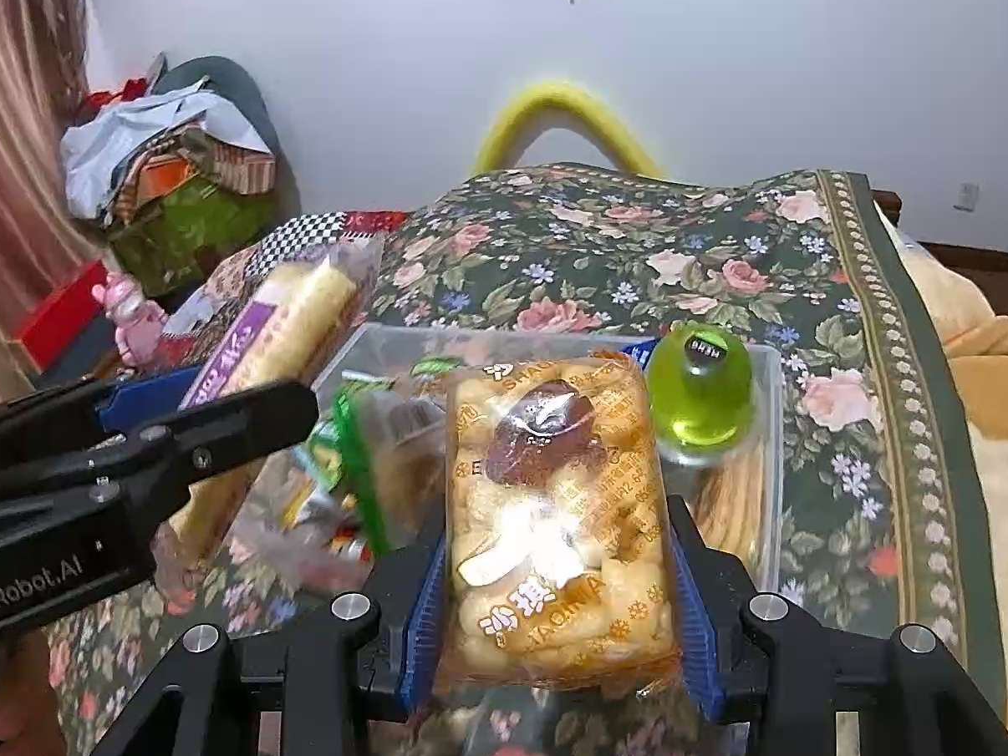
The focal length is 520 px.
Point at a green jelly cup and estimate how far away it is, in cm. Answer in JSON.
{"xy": [700, 387], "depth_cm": 19.4}
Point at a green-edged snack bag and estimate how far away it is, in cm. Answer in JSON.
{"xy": [369, 458], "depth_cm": 19.6}
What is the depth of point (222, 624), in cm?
25.5
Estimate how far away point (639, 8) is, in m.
1.020
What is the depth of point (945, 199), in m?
1.173
